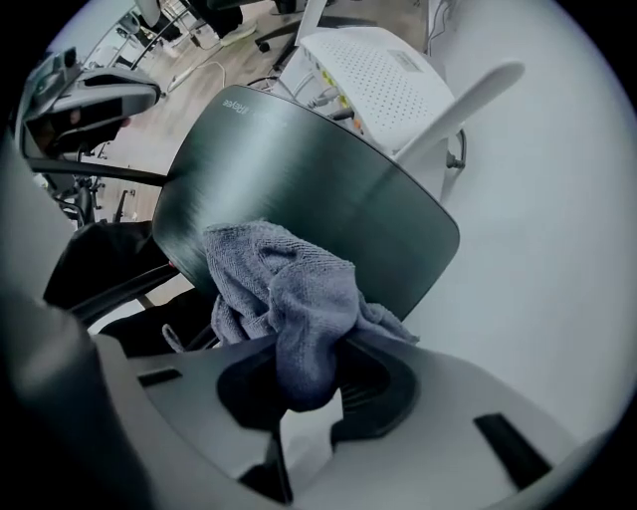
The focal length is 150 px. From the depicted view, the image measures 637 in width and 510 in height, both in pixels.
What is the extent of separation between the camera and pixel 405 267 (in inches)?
3.82

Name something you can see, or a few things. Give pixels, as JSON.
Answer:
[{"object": "grey cloth", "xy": [285, 294]}]

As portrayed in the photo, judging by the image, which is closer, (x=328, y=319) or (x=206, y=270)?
(x=328, y=319)

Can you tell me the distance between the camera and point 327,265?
0.09m

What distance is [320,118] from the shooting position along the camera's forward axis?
0.08m

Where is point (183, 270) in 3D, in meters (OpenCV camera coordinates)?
(-0.123, 0.014, 0.104)

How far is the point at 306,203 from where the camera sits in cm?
9.4

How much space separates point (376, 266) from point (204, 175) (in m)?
0.15

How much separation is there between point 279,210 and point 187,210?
0.08 metres

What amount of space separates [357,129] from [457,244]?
4.94 inches

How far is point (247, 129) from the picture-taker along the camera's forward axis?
0.09 m

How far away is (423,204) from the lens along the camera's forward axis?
0.09 m

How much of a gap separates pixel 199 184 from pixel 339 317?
143 mm

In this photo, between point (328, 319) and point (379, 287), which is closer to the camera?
point (328, 319)

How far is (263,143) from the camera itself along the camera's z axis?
8.8cm

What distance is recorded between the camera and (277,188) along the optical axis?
9.4 cm

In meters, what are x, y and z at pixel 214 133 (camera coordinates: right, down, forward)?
(-0.089, -0.099, 0.088)
